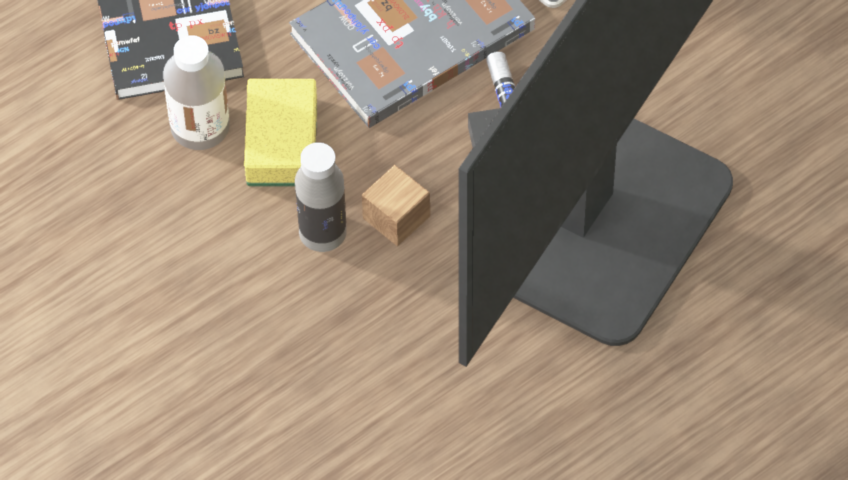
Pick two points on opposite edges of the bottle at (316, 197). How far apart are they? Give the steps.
True size ≈ 4.3 cm
Edge pixels: (296, 199), (344, 195)
Apparent size = sqrt((344 - 296)^2 + (199 - 195)^2) = 48 px
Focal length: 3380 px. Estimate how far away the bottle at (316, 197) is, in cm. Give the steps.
Distance from the camera = focal length * true size / apparent size = 3380 * 4.3 / 48 = 302.8 cm
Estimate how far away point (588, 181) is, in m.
2.951
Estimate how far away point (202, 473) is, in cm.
296.2
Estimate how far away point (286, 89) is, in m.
3.125
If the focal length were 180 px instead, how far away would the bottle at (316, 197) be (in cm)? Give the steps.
Distance from the camera = focal length * true size / apparent size = 180 * 4.3 / 48 = 16.1 cm
